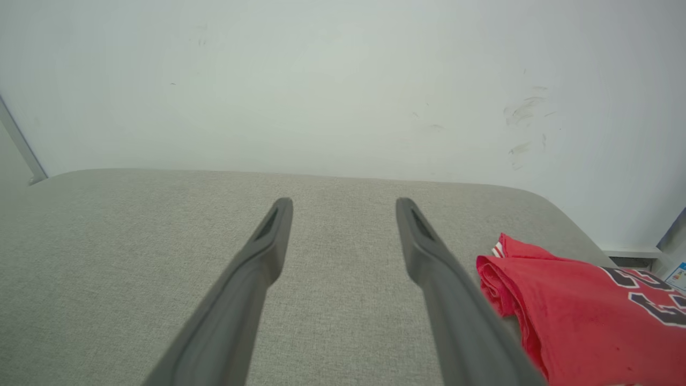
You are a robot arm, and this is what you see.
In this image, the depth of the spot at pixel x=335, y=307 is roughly 0.27 metres.
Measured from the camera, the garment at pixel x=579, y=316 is 0.23 metres away.
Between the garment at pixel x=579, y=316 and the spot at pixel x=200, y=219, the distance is 0.47 metres.
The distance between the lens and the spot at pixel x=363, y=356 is 0.23 metres.
